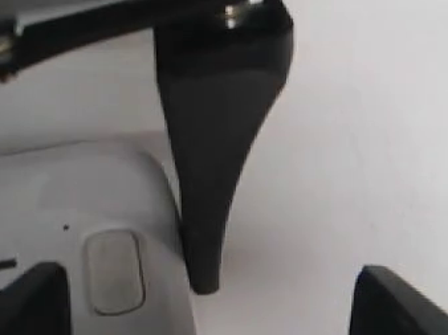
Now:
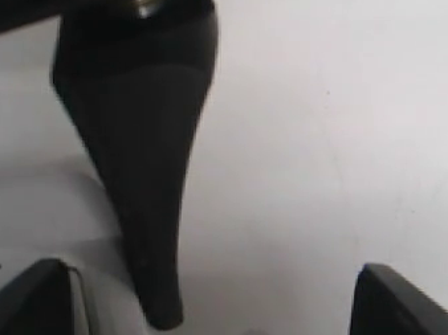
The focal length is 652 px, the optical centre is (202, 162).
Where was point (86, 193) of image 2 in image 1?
[144, 169]
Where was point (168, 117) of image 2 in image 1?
[243, 113]
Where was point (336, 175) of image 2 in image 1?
[358, 170]
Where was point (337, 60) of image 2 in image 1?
[367, 65]
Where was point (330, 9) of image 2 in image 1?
[364, 18]
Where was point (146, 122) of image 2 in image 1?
[224, 116]
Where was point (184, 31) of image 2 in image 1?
[267, 43]
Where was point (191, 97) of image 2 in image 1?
[265, 98]
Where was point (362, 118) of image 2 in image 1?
[386, 120]
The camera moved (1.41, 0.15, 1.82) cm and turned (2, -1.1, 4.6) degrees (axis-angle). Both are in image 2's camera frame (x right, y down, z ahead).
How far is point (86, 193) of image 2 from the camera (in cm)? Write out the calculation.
Same point in image 1: (144, 169)
Lens distortion: small
Without the rotation = (144, 169) rotated by (-2, 1.1, -4.6) degrees = (158, 196)
Parallax in x = 158 - 86 = 72 px
Pixels from centre = 158 - 202 = -44 px
Depth = (focal length · move right - pixels from centre · move ahead) / parallax = (652 · 1.41 - (-44) · 1.82) / 72 = (919.32 - (-80.08)) / 72 = 999.4 / 72 = 13.9 cm
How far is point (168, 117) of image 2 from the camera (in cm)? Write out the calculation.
Same point in image 1: (243, 113)
Lens distortion: small
Without the rotation = (243, 113) rotated by (-2, 1.1, -4.6) degrees = (252, 132)
Parallax in x = 252 - 168 = 84 px
Pixels from centre = 252 - 202 = 50 px
Depth = (focal length · move right - pixels from centre · move ahead) / parallax = (652 · 1.41 - 50 · 1.82) / 84 = (919.32 - 91) / 84 = 828.32 / 84 = 9.9 cm
